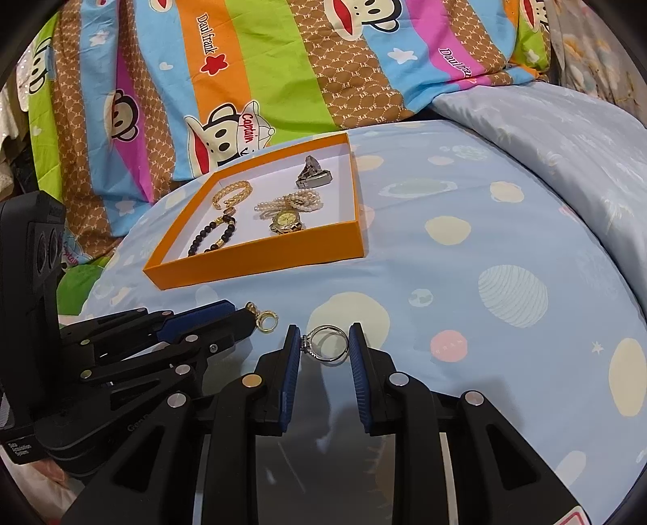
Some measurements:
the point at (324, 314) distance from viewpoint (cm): 15.1
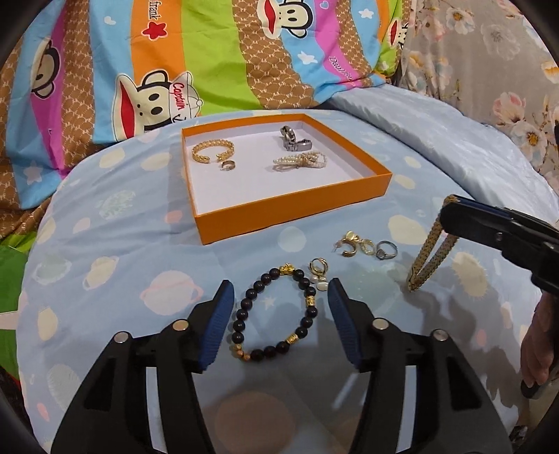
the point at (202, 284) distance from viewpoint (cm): 14.7
